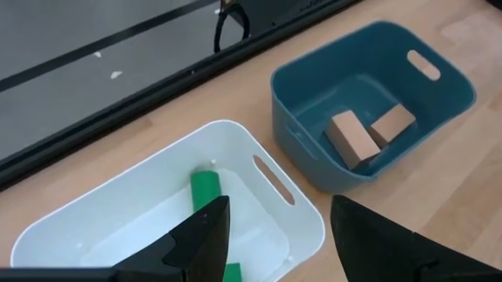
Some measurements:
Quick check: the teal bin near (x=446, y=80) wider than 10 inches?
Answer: nope
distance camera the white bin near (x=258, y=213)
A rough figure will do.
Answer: It's 31 centimetres away.
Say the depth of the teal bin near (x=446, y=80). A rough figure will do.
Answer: I'd say 33 centimetres.
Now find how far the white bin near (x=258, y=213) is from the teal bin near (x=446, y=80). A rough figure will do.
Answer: I'd say 26 centimetres.
